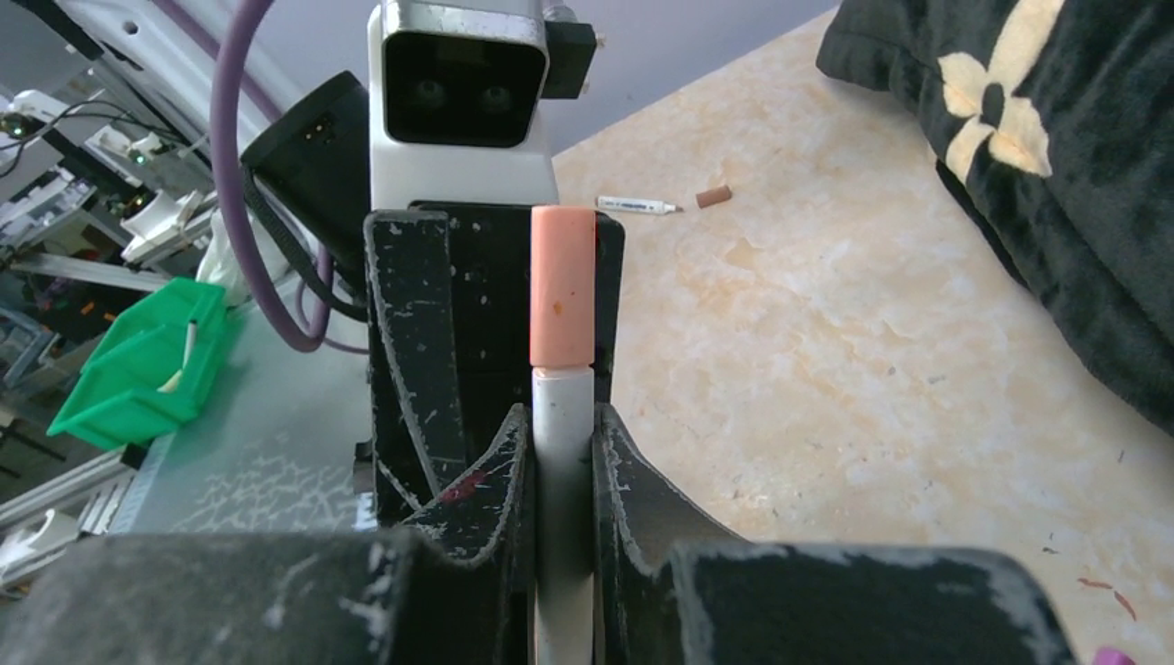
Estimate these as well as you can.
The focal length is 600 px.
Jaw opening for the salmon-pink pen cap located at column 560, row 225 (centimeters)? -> 1.2 cm
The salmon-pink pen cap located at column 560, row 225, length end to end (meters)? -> 0.030 m
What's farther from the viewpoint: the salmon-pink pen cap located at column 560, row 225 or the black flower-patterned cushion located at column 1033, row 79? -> The black flower-patterned cushion
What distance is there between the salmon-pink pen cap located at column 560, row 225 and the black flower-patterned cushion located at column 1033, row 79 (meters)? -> 0.322 m
